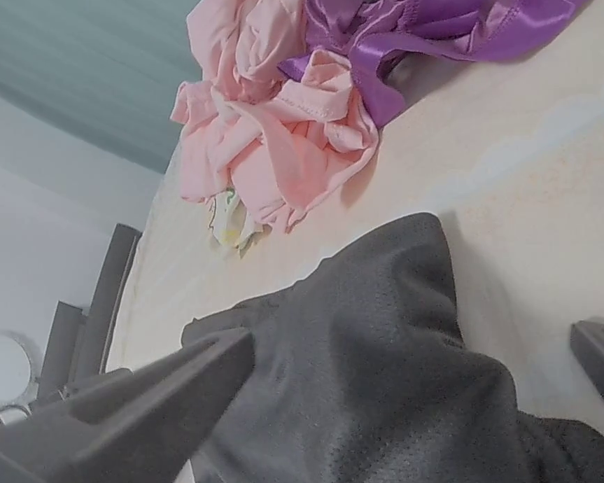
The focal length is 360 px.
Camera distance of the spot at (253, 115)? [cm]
20.2 cm.

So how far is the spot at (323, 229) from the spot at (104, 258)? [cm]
302.3 cm.

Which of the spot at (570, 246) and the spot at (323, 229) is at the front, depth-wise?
The spot at (570, 246).

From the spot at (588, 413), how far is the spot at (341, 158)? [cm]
17.4 cm.

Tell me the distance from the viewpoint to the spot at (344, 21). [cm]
18.7 cm.

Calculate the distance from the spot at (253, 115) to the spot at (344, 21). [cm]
7.7 cm.

